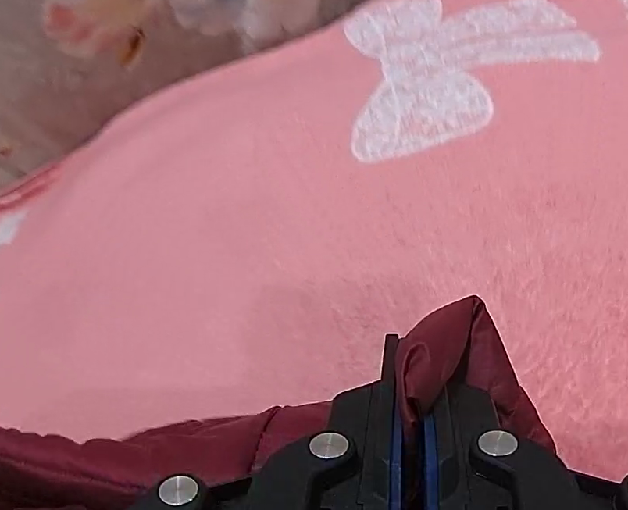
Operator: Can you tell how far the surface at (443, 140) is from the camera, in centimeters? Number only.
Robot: 30.6
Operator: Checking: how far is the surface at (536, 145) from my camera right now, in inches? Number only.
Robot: 10.4
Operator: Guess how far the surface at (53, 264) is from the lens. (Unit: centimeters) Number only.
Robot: 46.2
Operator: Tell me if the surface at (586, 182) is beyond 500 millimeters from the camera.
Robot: no
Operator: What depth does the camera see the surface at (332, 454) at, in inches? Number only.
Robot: 3.1
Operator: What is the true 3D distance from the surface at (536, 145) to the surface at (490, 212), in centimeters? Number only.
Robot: 6.0
